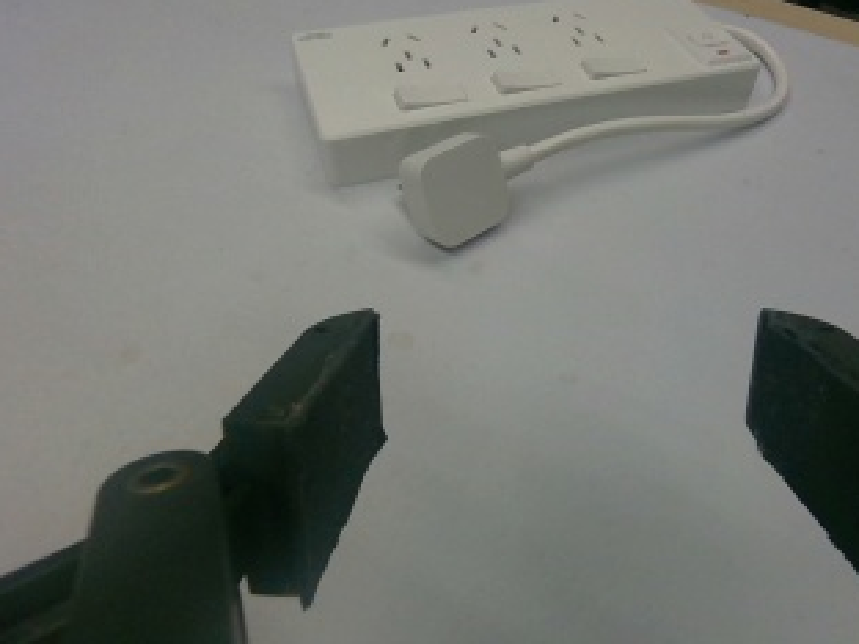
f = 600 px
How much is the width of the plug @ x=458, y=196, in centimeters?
Around 3.9 cm.

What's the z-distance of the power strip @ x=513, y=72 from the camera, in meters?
Around 0.267 m.

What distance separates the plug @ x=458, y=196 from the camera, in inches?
Around 8.7 in.

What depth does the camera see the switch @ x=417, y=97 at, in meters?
Around 0.251 m.

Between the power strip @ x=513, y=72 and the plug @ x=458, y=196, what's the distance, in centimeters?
Around 8.1 cm.

